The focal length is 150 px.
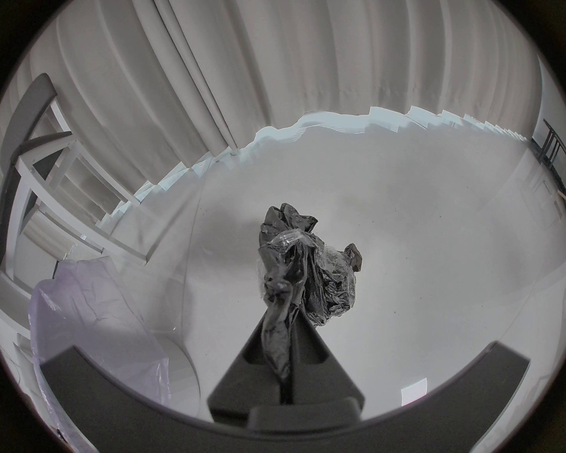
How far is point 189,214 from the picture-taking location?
37.3 cm

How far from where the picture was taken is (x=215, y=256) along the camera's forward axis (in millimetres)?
285

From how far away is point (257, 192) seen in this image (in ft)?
1.144

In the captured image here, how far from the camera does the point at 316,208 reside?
287 mm

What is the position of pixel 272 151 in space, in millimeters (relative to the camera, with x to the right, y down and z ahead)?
(-28, -229, 433)

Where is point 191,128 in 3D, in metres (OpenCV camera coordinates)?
(-0.306, -0.333, 0.412)

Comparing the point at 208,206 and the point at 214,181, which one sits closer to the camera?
the point at 208,206

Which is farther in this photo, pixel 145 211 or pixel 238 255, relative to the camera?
pixel 145 211

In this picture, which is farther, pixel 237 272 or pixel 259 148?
pixel 259 148

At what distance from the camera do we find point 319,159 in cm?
36.4

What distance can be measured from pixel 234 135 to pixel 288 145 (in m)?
0.163

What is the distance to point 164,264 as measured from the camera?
0.305 m

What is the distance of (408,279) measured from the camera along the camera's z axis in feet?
0.595

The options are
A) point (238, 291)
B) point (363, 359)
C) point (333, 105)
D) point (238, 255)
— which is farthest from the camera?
point (333, 105)

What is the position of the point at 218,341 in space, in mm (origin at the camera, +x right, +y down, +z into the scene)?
(-101, 183, 199)

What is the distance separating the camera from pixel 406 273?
18.7 cm

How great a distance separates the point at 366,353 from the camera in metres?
0.149

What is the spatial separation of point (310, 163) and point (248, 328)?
1.215ft

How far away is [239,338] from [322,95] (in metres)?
0.659

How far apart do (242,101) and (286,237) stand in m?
0.457

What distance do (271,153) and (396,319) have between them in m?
0.478

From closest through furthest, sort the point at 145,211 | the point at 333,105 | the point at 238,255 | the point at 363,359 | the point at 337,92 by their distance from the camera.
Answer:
the point at 363,359 → the point at 238,255 → the point at 337,92 → the point at 333,105 → the point at 145,211

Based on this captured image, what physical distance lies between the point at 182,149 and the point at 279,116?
33.5 cm
